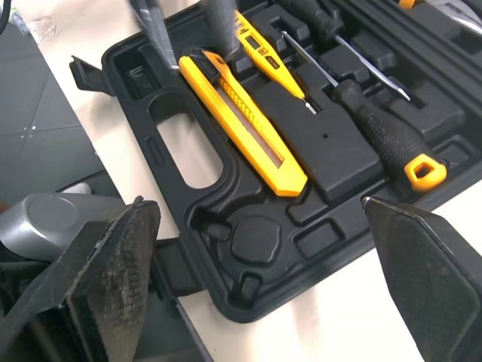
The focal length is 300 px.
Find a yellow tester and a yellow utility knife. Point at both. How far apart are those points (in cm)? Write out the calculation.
Yellow tester: pixel (266, 54), depth ≈ 21.9 cm
Yellow utility knife: pixel (245, 124), depth ≈ 20.0 cm
Offset in the image plane ≈ 5.8 cm
Depth offset = 21.9 − 20.0 = 1.9 cm
Total distance = √(offset in the image plane² + depth offset²) = √(5.8² + 1.9²) = 6.1 cm
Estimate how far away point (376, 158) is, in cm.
17.0
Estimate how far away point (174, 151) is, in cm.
22.2
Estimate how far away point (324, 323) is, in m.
0.161
